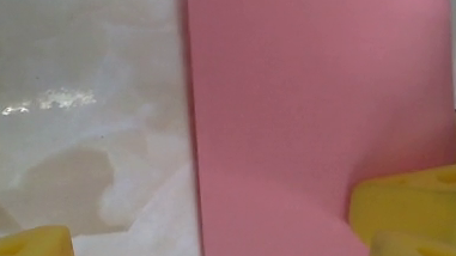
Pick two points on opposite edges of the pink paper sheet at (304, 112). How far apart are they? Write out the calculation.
Actual size: about 7.8 cm
Edge pixels: (194, 118), (453, 105)
Size in the image = sqrt((453 - 194)^2 + (118 - 105)^2) = 259 px
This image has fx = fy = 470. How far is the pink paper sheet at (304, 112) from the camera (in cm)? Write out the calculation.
Distance = focal length * actual size / size in the image = 470 * 7.8 / 259 = 14.2 cm
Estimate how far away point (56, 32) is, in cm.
12.3
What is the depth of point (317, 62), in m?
0.137
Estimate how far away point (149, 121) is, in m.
0.141
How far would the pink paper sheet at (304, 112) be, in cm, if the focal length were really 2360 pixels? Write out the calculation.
Distance = focal length * actual size / size in the image = 2360 * 7.8 / 259 = 71.1 cm
